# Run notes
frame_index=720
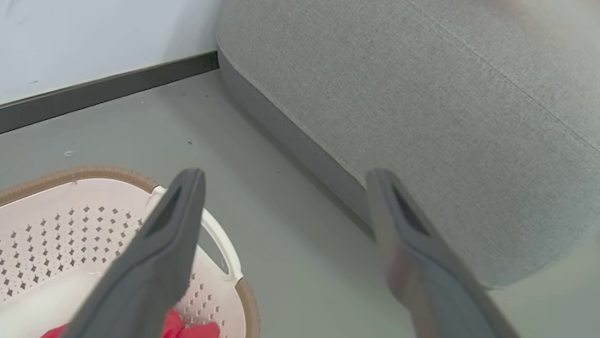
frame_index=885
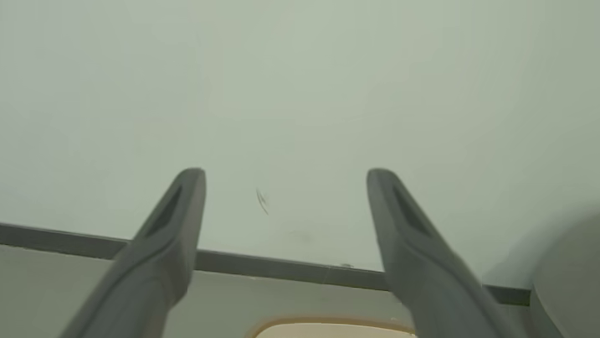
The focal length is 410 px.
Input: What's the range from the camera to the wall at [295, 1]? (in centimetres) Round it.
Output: 50
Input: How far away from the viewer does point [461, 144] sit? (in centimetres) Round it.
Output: 65
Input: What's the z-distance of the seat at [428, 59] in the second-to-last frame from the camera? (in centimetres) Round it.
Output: 46
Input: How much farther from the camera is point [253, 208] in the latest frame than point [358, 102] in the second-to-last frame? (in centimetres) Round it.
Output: 17
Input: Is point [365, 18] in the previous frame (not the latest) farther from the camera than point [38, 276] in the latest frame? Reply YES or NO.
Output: NO
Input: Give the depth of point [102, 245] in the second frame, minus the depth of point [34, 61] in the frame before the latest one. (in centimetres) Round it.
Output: 23
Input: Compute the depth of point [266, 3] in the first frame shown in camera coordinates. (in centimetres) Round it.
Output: 54
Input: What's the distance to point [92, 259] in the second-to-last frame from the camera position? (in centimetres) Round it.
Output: 44
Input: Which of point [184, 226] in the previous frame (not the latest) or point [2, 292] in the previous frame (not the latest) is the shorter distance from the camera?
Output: point [184, 226] in the previous frame (not the latest)
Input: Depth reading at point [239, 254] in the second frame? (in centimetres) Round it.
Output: 75
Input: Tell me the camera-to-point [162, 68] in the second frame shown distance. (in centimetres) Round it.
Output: 54
